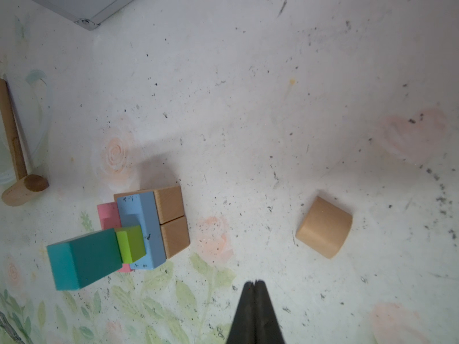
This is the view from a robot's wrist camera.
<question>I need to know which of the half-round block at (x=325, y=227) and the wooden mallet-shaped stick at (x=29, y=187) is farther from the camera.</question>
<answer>wooden mallet-shaped stick</answer>
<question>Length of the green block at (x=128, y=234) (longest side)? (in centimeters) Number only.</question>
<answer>2.6</answer>
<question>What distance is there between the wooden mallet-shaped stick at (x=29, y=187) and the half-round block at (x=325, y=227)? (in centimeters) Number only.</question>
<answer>38.5</answer>
